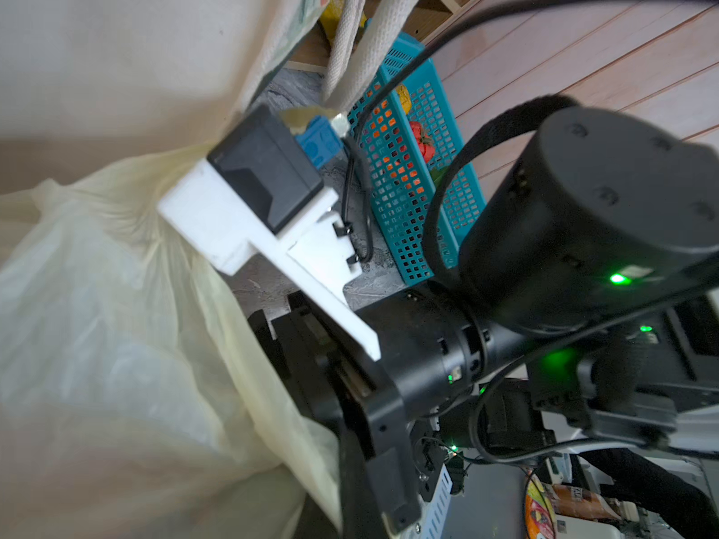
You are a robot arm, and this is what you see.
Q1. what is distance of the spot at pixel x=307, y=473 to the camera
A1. Estimated at 7.3 centimeters.

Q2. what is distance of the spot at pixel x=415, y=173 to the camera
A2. Estimated at 39.0 centimeters.

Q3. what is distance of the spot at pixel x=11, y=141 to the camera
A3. Estimated at 11.1 centimeters.

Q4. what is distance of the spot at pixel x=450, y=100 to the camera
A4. Estimated at 60.1 centimeters.

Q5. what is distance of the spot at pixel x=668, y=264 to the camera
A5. Estimated at 8.7 centimeters.

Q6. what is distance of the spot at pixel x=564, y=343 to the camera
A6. Estimated at 13.3 centimeters.

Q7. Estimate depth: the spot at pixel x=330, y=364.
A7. Somewhere near 11.5 centimeters.

